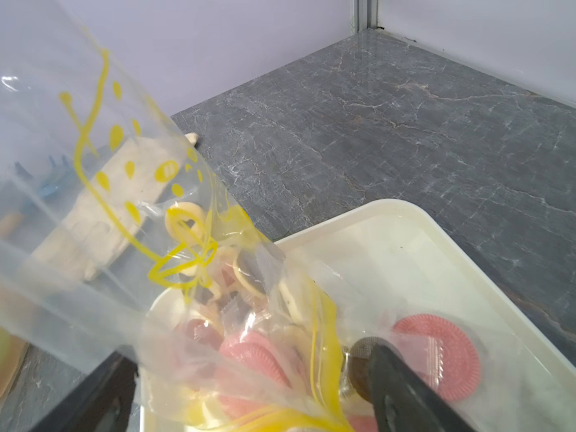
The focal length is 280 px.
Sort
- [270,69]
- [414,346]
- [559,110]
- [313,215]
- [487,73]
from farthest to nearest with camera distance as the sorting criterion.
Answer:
[270,69], [487,73], [559,110], [313,215], [414,346]

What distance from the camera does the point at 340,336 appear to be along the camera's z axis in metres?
0.197

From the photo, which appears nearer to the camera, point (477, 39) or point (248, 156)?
point (248, 156)

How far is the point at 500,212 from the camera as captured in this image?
0.244 metres

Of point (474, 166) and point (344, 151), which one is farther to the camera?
point (344, 151)

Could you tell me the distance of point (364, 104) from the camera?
0.374 m

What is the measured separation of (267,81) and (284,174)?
9.39 inches

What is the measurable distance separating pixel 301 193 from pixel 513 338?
0.184 meters

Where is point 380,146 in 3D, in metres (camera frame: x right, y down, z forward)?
(0.097, -0.070, 0.318)

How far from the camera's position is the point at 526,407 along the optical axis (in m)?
0.162

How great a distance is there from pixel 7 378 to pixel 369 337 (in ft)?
0.968

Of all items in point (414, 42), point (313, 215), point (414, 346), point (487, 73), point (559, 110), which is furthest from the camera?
point (414, 42)

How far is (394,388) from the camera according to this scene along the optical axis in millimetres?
83

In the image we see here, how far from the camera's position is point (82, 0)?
0.356 m

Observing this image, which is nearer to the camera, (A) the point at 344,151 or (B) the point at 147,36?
(A) the point at 344,151

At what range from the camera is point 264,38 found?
48.9 cm

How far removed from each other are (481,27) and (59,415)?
1.614 feet

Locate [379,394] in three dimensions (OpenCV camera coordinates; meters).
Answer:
(0.027, 0.051, 0.093)

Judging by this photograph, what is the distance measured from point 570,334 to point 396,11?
484 mm

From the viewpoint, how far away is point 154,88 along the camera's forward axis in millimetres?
454

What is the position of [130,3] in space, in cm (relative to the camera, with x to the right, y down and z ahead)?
(-23.7, -29.7, 38.3)

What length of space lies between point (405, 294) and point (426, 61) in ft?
1.103

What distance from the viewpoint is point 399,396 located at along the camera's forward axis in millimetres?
81
